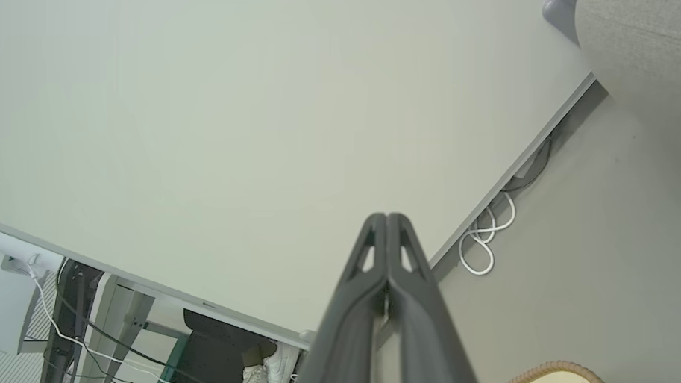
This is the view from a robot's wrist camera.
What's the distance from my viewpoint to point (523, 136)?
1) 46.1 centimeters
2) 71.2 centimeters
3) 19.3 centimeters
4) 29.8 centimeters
2)
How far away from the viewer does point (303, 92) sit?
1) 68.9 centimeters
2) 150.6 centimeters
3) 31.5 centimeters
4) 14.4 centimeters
1)
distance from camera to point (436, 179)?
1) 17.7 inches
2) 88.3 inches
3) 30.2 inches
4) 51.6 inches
3)
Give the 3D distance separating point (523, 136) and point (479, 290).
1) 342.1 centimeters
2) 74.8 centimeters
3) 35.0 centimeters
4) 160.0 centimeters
3)
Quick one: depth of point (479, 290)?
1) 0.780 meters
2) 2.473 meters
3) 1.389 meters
1)
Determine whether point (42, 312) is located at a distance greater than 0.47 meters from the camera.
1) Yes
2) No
1)
